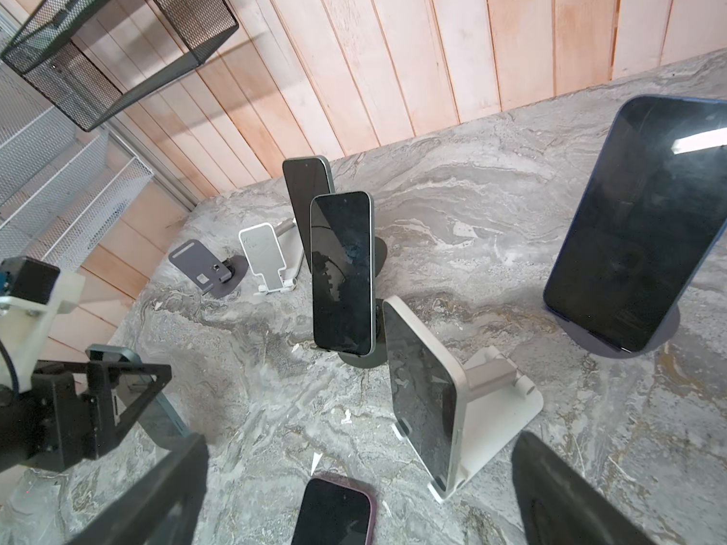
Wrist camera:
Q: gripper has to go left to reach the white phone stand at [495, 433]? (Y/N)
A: N
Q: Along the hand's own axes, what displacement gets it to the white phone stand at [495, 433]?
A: right by 113 mm; down by 144 mm; forward by 113 mm
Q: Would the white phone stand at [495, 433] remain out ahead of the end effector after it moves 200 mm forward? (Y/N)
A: N
